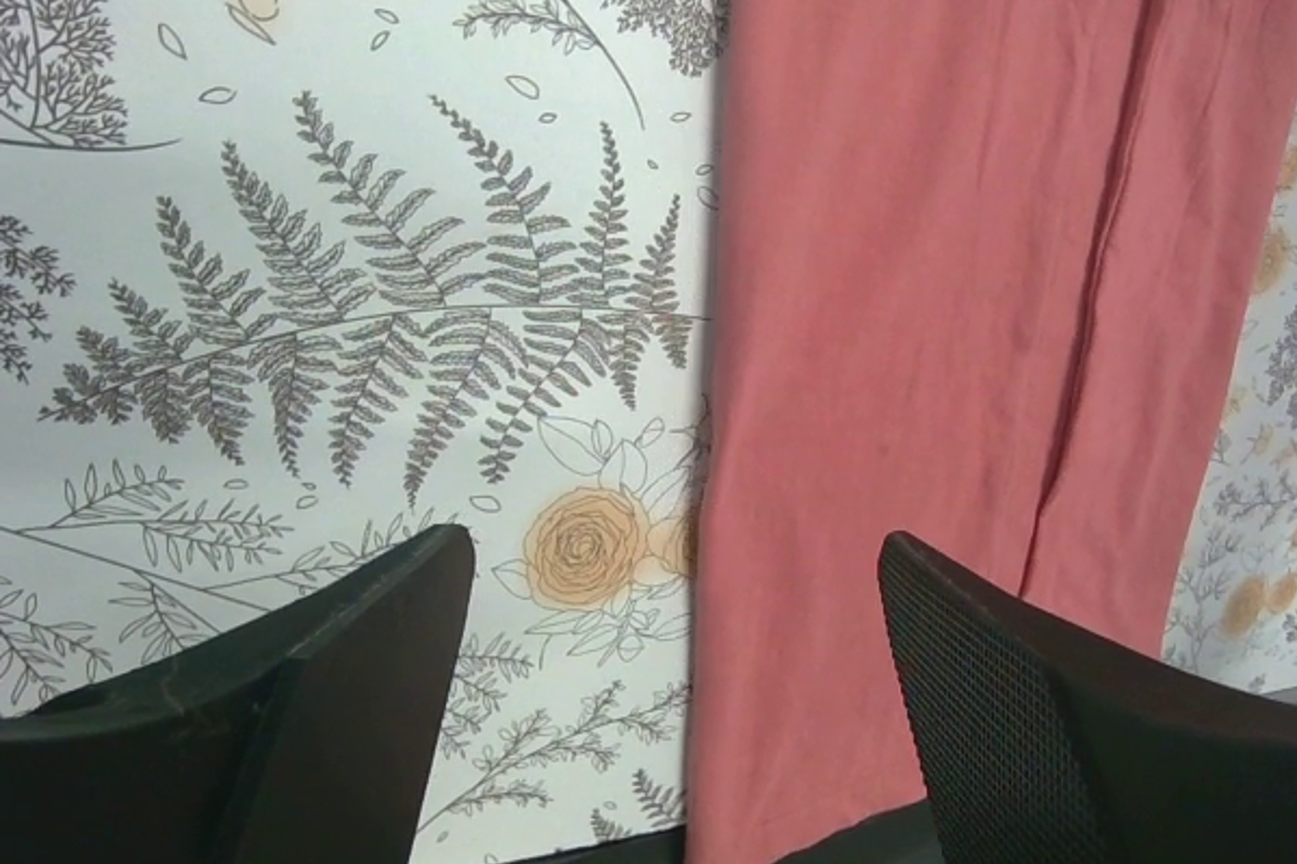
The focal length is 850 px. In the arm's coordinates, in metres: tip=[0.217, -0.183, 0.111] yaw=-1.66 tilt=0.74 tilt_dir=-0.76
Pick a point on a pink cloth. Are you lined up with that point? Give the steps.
Pink cloth: at (1003, 146)
Spot straight below the gripper: (496, 414)
Gap right in the picture ≈ 0.173 m
Gap up in the picture ≈ 0.071 m
Picture right, in the arm's axes = (cos(yaw), sin(yaw)) = (cos(-1.66), sin(-1.66)) = (-0.089, -0.996)
Picture up, in the arm's axes = (-sin(yaw), cos(yaw)) = (0.996, -0.089)
Move = gap right × picture right + gap up × picture up = 0.173 × (-0.089, -0.996) + 0.071 × (0.996, -0.089) = (0.055, -0.179) m
Goal = tip + move = (0.217, -0.183) + (0.055, -0.179) = (0.272, -0.362) m
Length of the move = √(0.055² + (-0.179)²) = 0.187 m
Lined up (within 0.02 m)? 0.187 ≥ 0.02, so no
